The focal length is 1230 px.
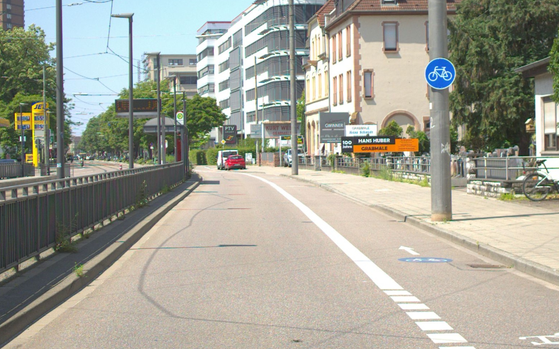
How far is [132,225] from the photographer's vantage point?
2278cm

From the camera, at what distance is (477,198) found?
3352 centimetres

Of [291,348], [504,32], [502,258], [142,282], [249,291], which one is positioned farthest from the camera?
[504,32]

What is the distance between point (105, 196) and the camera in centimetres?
2110

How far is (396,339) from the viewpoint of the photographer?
9627mm

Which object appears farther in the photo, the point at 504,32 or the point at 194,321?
the point at 504,32

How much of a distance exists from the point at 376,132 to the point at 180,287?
6548cm

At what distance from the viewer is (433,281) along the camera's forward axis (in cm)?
1444

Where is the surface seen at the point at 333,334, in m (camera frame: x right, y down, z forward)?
(0.44, 1.29, 9.99)

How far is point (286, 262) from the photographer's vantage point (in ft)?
55.6

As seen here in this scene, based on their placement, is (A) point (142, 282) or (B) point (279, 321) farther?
(A) point (142, 282)

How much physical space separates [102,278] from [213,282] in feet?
4.26

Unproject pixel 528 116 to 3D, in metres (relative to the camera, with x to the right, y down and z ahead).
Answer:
(9.53, -2.22, 47.25)

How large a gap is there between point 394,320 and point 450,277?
438 cm

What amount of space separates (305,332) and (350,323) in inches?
26.1

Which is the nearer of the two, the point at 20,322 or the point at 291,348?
the point at 291,348

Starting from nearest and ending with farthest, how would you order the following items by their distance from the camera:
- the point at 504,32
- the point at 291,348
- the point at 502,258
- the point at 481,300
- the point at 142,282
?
the point at 291,348, the point at 481,300, the point at 142,282, the point at 502,258, the point at 504,32

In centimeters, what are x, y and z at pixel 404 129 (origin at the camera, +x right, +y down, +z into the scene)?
(781, -277, 7718)

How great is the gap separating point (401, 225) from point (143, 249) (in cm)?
791

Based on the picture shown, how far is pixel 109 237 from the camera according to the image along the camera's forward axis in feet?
64.6

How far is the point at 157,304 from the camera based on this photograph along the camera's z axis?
39.1ft

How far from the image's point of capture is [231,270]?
15748 mm

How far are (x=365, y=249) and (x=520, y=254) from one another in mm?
3056
